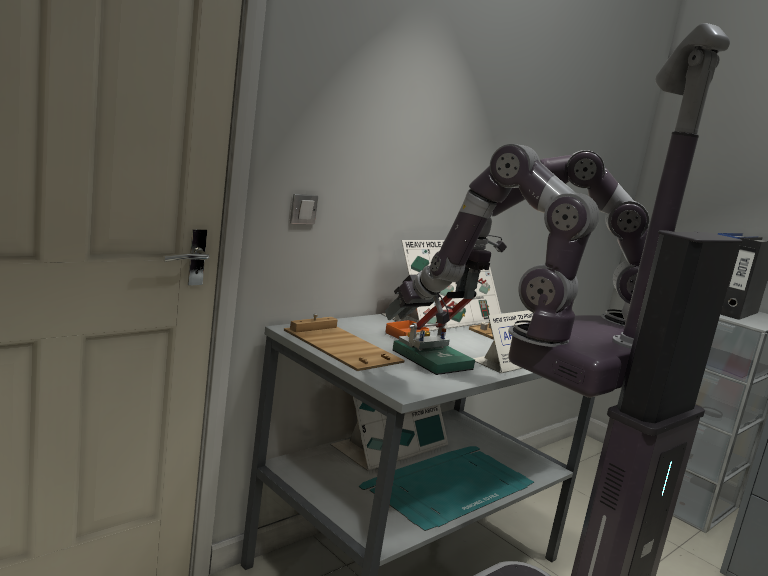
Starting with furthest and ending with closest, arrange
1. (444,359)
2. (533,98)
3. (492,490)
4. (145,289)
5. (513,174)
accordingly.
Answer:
1. (533,98)
2. (492,490)
3. (444,359)
4. (145,289)
5. (513,174)

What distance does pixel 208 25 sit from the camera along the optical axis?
62.39 inches

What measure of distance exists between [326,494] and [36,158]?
1159mm

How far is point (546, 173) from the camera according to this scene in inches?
53.49

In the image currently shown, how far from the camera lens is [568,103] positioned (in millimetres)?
2667

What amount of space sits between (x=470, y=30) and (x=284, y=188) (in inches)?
34.11

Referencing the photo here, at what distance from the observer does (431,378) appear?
1705mm

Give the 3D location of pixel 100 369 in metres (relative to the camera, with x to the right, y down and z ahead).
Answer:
(-0.703, 0.202, 1.640)

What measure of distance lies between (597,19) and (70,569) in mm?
2631

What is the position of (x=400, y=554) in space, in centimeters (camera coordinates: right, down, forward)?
(4.3, 68.8, 170.6)

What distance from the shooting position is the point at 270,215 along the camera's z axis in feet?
6.062

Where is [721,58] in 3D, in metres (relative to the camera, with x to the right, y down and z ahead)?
(1.500, -1.020, 2.939)

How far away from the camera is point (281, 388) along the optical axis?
2047mm

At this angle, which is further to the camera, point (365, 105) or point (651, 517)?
point (365, 105)

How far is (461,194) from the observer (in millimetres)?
2374

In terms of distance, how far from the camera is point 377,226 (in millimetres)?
2136

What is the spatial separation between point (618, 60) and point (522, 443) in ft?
5.480

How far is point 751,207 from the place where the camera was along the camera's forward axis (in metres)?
2.881

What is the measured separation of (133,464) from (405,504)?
764 millimetres

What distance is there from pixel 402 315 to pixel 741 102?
2.129m

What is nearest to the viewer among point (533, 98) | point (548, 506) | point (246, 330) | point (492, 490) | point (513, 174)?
point (513, 174)

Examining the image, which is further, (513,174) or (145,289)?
(145,289)

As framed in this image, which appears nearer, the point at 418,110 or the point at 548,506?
the point at 418,110
